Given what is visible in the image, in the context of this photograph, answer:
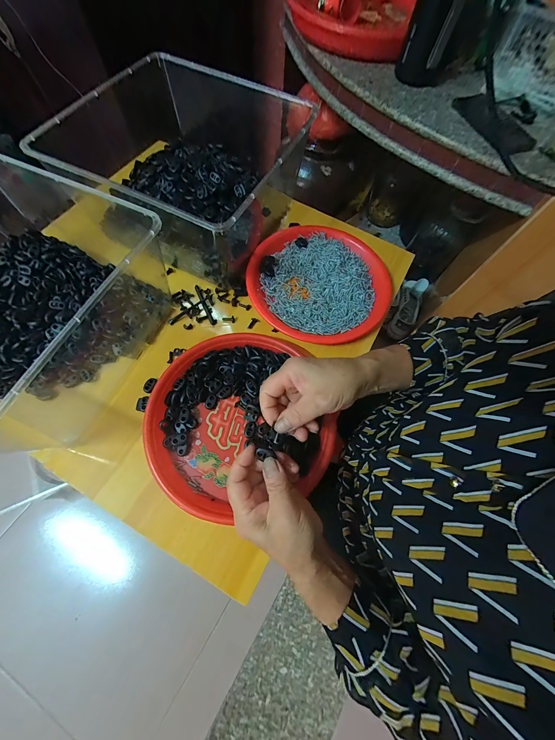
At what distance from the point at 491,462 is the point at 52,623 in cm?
111.2

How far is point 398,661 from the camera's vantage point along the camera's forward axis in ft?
0.779

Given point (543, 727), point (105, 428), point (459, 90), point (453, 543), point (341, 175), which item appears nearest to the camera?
point (543, 727)

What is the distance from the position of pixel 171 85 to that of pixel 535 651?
79.2cm

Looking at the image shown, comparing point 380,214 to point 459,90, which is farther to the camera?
point 380,214

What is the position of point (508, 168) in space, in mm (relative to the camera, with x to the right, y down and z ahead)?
(425, -371, 493)

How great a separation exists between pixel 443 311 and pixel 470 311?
63mm

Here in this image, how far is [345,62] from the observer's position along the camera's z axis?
23.01 inches

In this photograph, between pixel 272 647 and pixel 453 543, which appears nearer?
pixel 453 543

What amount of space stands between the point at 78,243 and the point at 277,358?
370 mm

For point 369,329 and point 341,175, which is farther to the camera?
point 341,175

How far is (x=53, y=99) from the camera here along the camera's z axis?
2.358 ft

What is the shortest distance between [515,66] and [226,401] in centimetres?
85.2

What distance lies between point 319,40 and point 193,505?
3.065ft

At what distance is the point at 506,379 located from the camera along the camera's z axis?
218mm

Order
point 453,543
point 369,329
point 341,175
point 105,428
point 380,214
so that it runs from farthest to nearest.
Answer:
point 380,214
point 341,175
point 369,329
point 105,428
point 453,543

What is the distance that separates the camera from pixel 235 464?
26.3 centimetres

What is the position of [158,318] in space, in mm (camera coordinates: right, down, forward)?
(-180, -78, 404)

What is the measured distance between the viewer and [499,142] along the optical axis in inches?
21.17

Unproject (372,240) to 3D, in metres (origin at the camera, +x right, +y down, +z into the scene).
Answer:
(0.182, -0.248, 0.512)

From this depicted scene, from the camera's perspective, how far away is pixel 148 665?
0.749m

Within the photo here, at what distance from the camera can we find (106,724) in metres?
0.637

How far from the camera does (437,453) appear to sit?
23.4cm
